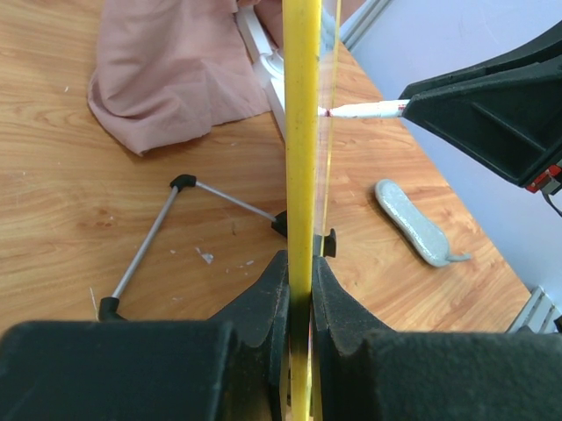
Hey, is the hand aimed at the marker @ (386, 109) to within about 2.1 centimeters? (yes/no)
No.

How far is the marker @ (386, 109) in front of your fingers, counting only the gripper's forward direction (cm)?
Approximately 10.2 centimeters.

